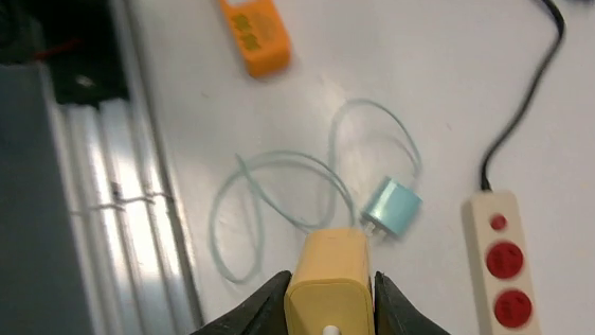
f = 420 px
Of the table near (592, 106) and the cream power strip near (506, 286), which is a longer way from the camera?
the table
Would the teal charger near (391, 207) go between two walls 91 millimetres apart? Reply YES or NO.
YES
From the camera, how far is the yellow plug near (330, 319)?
126 millimetres
